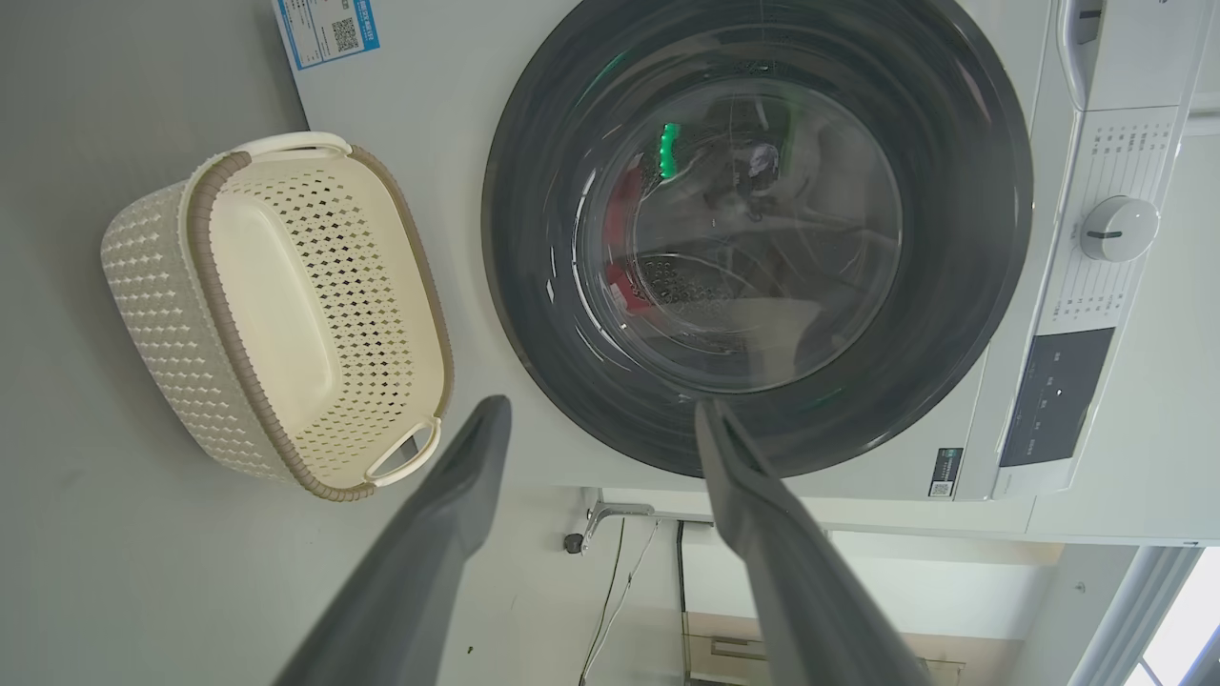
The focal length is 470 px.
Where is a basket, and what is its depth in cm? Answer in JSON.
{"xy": [264, 265], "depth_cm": 43.4}
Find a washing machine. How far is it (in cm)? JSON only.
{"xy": [789, 208], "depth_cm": 46.8}
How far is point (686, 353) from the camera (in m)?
0.535
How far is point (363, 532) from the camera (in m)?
0.583
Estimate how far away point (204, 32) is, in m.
0.369
